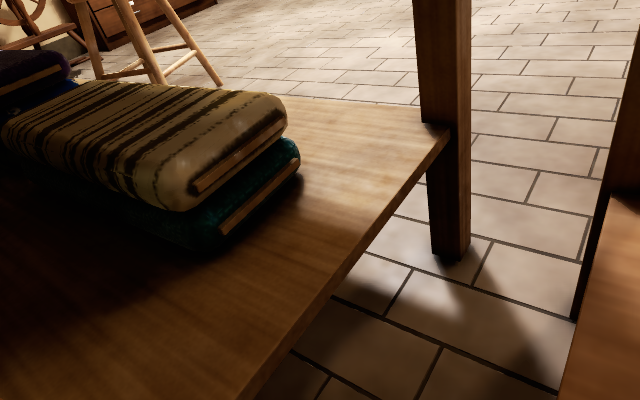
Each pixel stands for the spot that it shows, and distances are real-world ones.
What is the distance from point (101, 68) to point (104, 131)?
1.143 m

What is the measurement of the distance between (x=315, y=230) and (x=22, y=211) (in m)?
0.464

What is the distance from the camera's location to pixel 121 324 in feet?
1.199

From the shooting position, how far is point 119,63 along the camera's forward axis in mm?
2363

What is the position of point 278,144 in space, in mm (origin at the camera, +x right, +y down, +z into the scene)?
(-48, -64, 461)

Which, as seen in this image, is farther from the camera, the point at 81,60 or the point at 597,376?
the point at 81,60

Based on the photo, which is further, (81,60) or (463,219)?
(81,60)

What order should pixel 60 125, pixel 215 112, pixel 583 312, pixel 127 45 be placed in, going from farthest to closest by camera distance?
1. pixel 127 45
2. pixel 60 125
3. pixel 215 112
4. pixel 583 312

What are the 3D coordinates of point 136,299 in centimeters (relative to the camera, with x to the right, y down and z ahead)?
(-17.6, 9.6, 38.7)

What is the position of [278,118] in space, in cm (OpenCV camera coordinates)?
(-4.4, -8.7, 42.9)

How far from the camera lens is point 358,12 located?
206.4cm

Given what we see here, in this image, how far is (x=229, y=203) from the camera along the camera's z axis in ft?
1.328

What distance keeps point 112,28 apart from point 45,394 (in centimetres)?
293.2

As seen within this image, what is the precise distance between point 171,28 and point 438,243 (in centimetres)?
287.3

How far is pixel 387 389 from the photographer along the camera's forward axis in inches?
20.34

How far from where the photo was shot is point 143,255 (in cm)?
43.9

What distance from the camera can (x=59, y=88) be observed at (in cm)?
69.8

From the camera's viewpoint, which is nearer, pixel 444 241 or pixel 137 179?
pixel 137 179

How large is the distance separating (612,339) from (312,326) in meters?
0.408

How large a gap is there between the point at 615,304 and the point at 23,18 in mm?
3020

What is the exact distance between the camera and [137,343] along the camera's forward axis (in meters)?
0.344

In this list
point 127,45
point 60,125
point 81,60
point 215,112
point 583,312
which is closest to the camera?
point 583,312

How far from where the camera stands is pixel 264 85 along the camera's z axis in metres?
1.515
